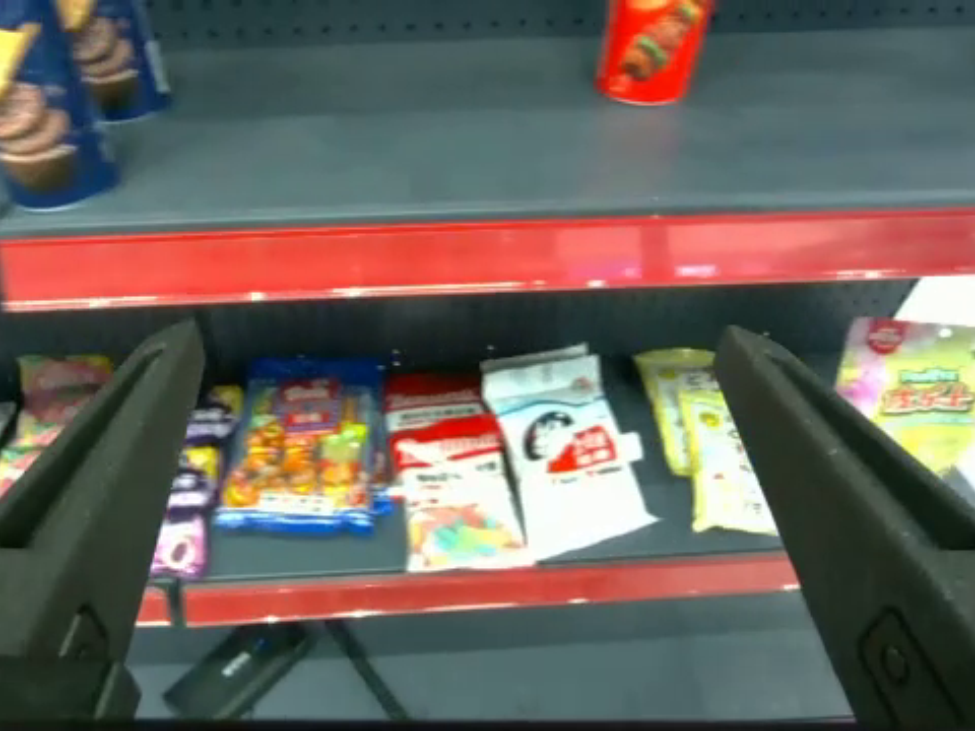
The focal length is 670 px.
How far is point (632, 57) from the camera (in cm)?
47.5
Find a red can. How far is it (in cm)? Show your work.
Pixel: (661, 47)
Opposite edges: (605, 40), (695, 56)
Size in the image = sqrt((695 - 605)^2 + (56 - 40)^2) = 91 px
Real size ≈ 6.4 cm
Distance from the camera = focal length * real size / size in the image = 670 * 6.4 / 91 = 47.1 cm
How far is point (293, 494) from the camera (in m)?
0.701
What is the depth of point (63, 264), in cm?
37.9
